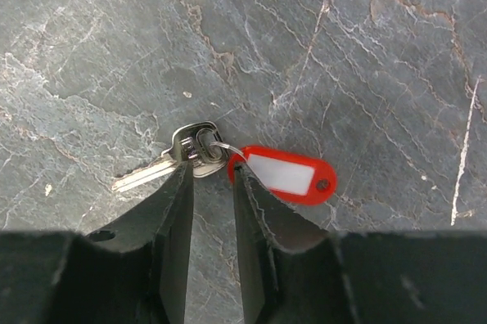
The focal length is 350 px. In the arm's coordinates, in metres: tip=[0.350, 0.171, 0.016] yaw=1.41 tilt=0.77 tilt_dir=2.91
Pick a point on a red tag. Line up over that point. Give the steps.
Red tag: at (289, 175)
Where the gripper would land: (212, 166)
Error right in the picture: about 0.034 m
Error up in the picture: about -0.004 m
Picture right, in the arm's axes = (cos(yaw), sin(yaw)) = (cos(1.41), sin(1.41)) = (0.160, 0.987)
Picture up, in the arm's axes = (-sin(yaw), cos(yaw)) = (-0.987, 0.160)
Move = error right * picture right + error up * picture up = 0.034 * (0.160, 0.987) + (-0.004) * (-0.987, 0.160) = (0.009, 0.033) m
Target = tip + move = (0.350, 0.171) + (0.009, 0.033) = (0.359, 0.204) m
Length of the move = sqrt(0.009^2 + 0.033^2) = 0.034 m
Lined up already (within 0.02 m)? 0.034 >= 0.02, so no
